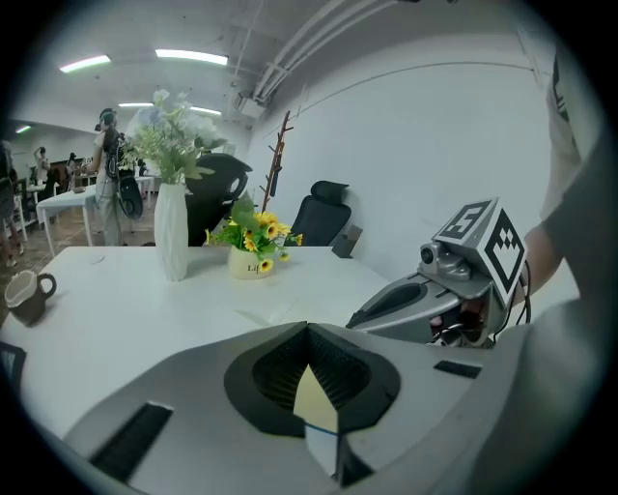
the white vase at [172, 232] depth value (cm): 23
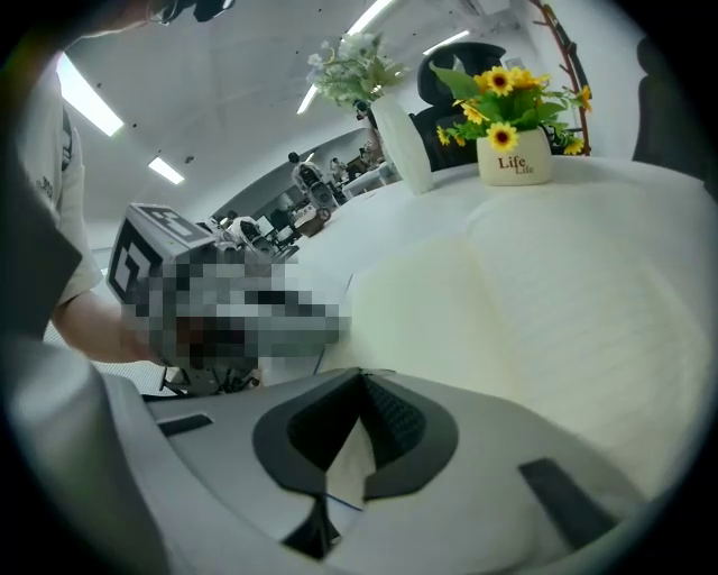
the spot at [279, 313] depth value (cm): 12
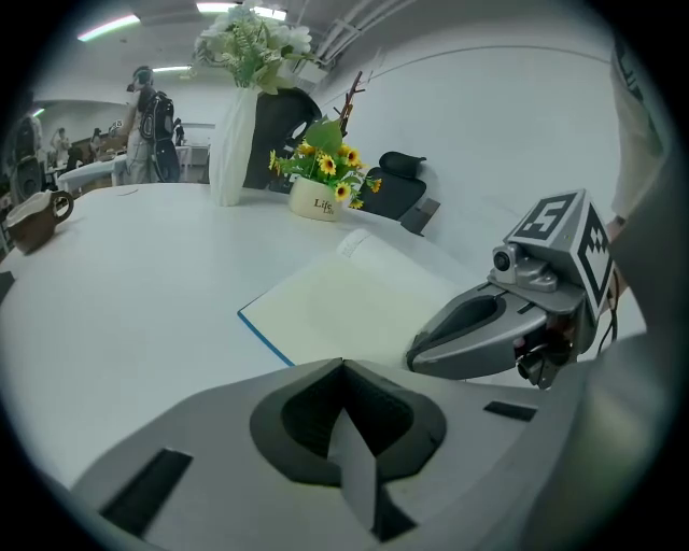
the spot at [265, 227] depth value (cm): 24
